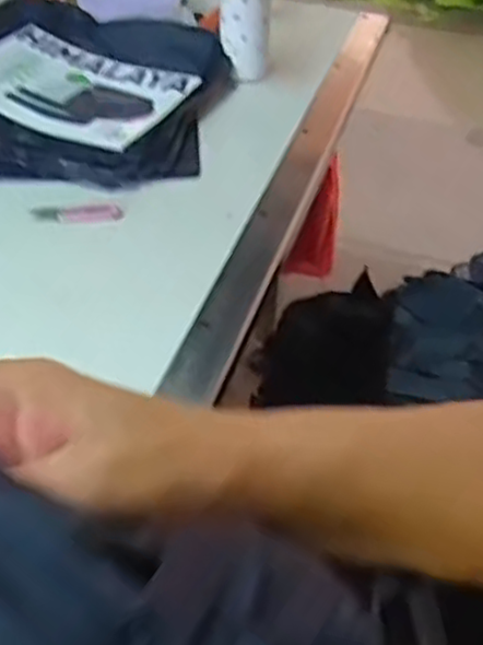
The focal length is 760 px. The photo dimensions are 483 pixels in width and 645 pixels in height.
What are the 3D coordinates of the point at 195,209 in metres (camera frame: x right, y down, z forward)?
(-0.054, -0.130, 0.894)

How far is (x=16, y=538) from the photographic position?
15.2 cm

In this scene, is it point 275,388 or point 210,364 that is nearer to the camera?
point 210,364

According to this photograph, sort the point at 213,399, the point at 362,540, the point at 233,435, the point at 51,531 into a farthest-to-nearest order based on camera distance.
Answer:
the point at 213,399, the point at 362,540, the point at 233,435, the point at 51,531

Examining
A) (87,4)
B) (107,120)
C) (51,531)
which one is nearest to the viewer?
(51,531)

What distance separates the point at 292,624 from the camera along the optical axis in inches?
6.37

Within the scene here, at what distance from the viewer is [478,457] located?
290 millimetres

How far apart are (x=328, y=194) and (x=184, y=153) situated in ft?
1.461

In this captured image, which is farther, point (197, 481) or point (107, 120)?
point (107, 120)

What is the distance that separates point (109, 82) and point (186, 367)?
51.4 centimetres

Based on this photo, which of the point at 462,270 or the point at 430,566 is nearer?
the point at 430,566

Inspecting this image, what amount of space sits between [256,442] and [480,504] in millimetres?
102

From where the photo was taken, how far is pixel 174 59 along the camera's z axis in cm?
110.2

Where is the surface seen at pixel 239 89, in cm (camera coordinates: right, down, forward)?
(-0.3, -32.6, 109.7)

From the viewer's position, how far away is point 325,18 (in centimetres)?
127.9

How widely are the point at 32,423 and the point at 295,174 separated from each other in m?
1.019

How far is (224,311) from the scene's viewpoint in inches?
30.52

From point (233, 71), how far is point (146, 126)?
0.605 ft

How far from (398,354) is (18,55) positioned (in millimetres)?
685

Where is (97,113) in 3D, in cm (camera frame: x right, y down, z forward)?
(-18.9, -27.3, 101.3)

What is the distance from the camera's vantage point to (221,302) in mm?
775

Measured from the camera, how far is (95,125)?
98.5 centimetres

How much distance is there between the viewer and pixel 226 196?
0.898 metres
